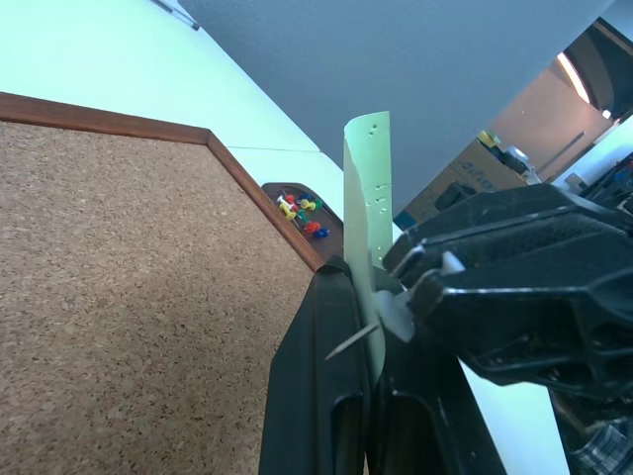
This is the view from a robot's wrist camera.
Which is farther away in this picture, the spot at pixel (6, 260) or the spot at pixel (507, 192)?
The spot at pixel (6, 260) lies farther out.
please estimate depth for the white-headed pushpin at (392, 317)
Roughly 0.07 m.
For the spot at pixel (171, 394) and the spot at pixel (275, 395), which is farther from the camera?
Probably the spot at pixel (171, 394).
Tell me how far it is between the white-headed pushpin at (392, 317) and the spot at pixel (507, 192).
Close to 0.03 m.
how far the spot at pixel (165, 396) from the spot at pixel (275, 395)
My estimate is 0.08 m.
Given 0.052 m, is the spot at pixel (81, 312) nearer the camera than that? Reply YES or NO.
NO
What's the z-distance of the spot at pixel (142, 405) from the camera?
0.12 m from the camera.
